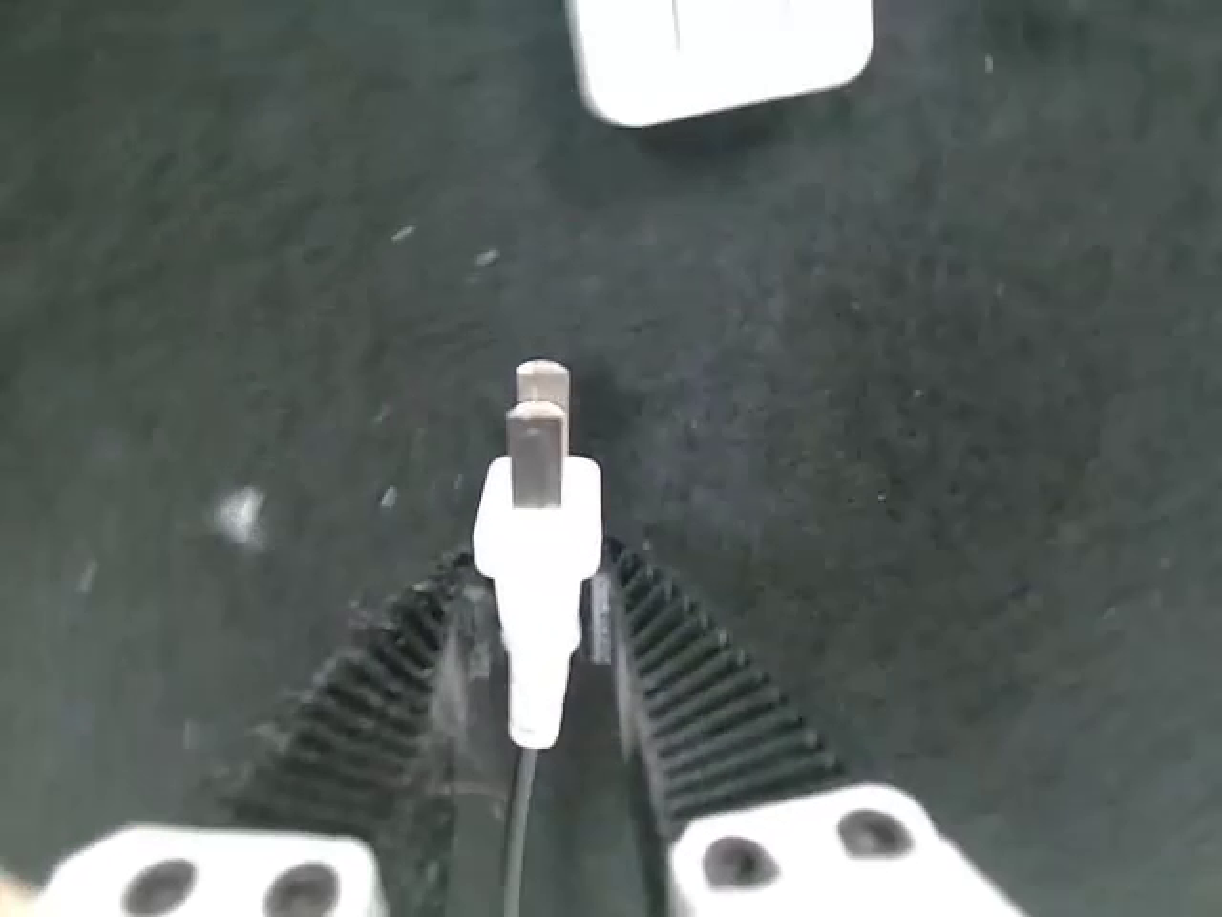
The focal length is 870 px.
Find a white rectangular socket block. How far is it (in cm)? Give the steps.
Position in the image: (659, 62)
Edge pixels: (577, 63), (867, 63)
Size in the image = 867 − 577 = 290 px
Actual size ≈ 3.1 cm
Distance = focal length × actual size ÷ size in the image = 870 × 3.1 ÷ 290 = 9.3 cm
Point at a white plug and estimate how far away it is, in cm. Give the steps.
Position in the image: (537, 535)
Edge pixels: (474, 554), (600, 554)
Size in the image = 600 − 474 = 126 px
Actual size ≈ 1.6 cm
Distance = focal length × actual size ÷ size in the image = 870 × 1.6 ÷ 126 = 11.0 cm
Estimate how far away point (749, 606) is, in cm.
14.0
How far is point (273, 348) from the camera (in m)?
0.12
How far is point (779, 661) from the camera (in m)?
0.14
